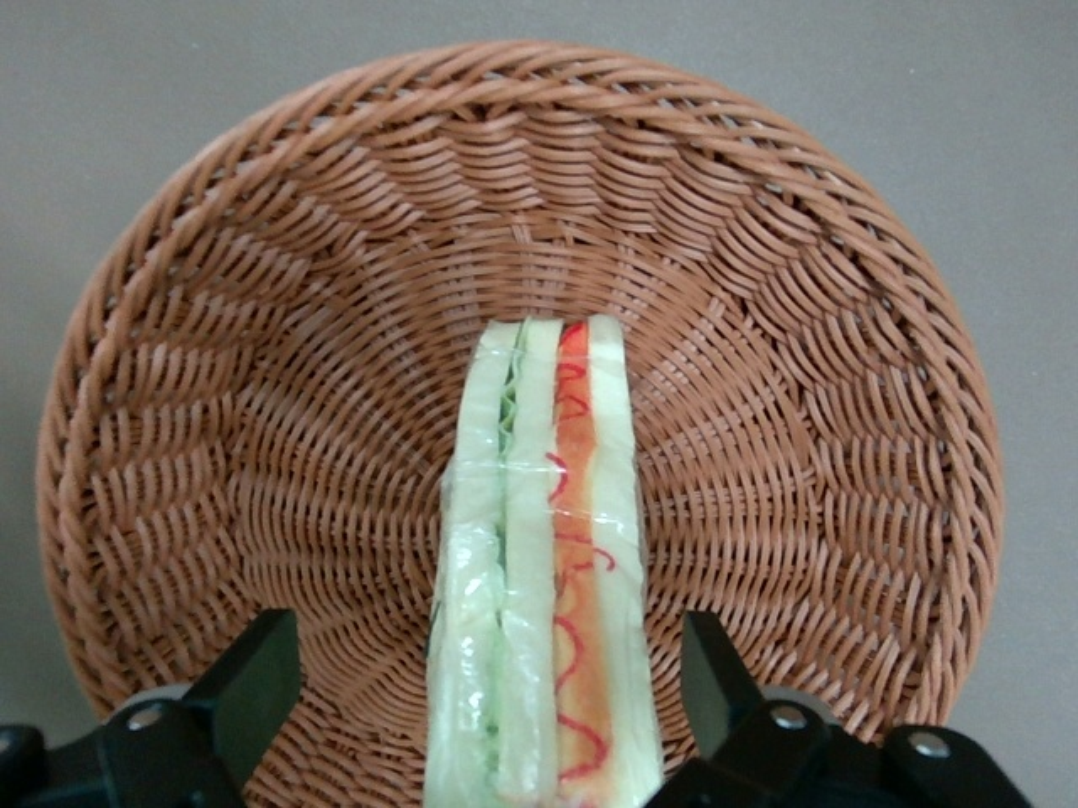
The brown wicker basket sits 23.8 centimeters from the camera.
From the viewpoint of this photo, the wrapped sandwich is 14.5 centimeters away.
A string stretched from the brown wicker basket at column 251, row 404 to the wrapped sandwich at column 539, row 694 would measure 15.6 centimeters.
